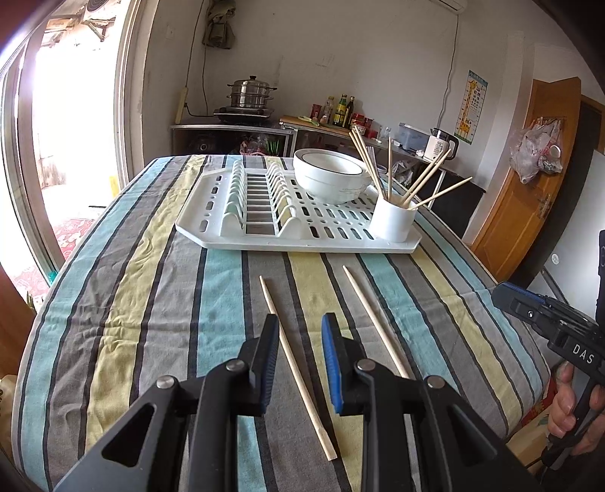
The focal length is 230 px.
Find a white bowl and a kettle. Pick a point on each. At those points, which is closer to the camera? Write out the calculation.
White bowl: at (335, 178), depth: about 35.8 cm
Kettle: at (439, 139), depth: about 110.9 cm
Depths: 35.8 < 110.9
Closer to the camera: white bowl
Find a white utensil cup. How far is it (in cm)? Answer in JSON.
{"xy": [391, 223], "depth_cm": 33.2}
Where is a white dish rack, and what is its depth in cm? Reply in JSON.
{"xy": [290, 224], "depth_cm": 29.6}
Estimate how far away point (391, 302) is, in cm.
26.2
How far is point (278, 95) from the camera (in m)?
1.348
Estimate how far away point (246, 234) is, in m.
0.309
